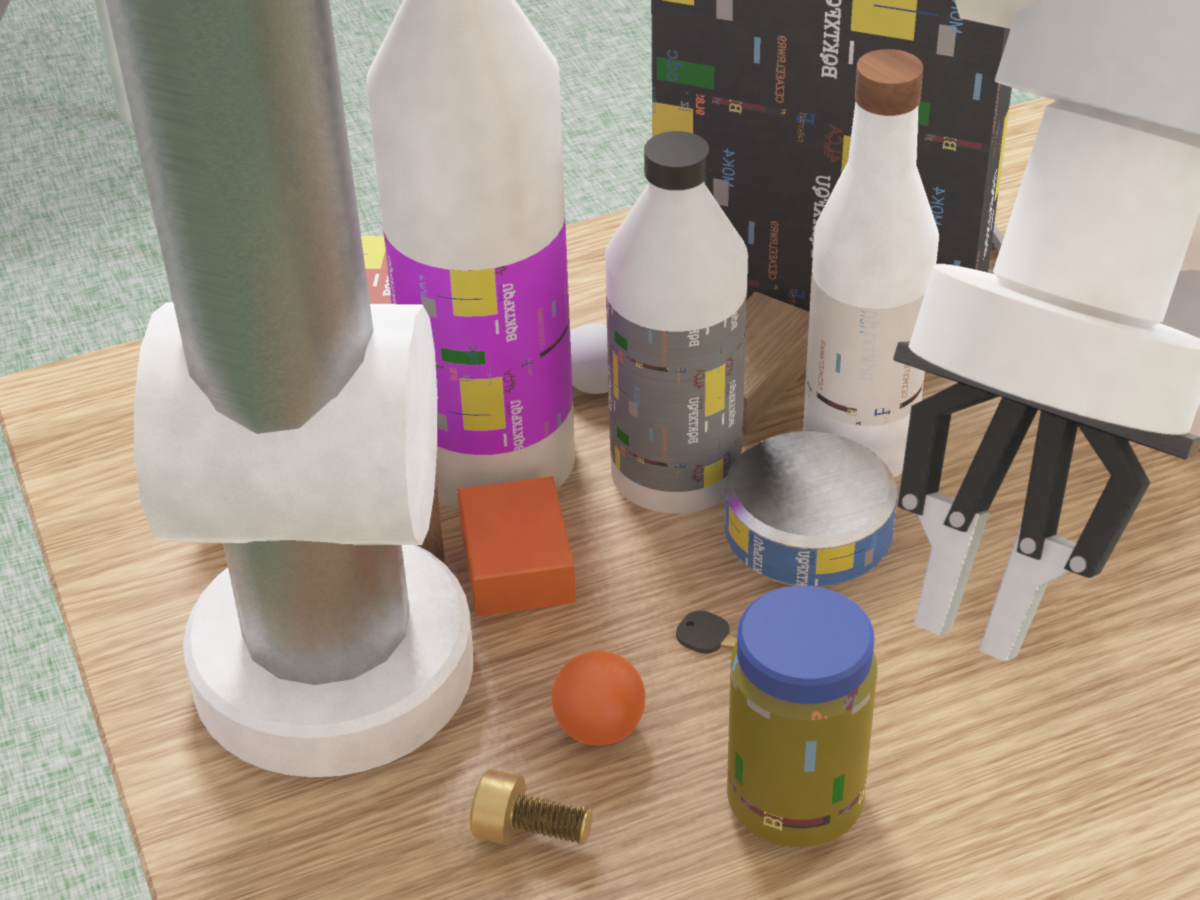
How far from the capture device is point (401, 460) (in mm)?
810

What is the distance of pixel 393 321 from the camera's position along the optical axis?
0.832 meters

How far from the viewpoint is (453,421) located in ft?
3.305

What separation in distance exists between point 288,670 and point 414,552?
9.6 centimetres

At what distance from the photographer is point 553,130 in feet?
3.034

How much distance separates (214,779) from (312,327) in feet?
0.812

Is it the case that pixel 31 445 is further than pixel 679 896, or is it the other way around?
pixel 31 445

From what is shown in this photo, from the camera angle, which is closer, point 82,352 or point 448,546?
point 448,546

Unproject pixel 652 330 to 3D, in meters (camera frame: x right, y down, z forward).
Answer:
(0.025, -0.057, 0.965)

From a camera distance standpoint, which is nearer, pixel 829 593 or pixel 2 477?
pixel 829 593

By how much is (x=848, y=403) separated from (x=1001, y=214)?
0.270 meters

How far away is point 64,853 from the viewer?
6.097 feet

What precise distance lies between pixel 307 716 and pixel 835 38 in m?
0.425

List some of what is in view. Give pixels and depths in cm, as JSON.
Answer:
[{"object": "jar", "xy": [800, 715], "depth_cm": 82.0}, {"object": "bolt", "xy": [522, 812], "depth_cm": 87.4}]

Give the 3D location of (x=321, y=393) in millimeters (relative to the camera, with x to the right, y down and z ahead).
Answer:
(-111, -22, 805)

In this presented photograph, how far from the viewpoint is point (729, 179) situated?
43.11 inches

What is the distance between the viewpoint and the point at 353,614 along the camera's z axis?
0.891 m

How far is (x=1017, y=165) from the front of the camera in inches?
50.07
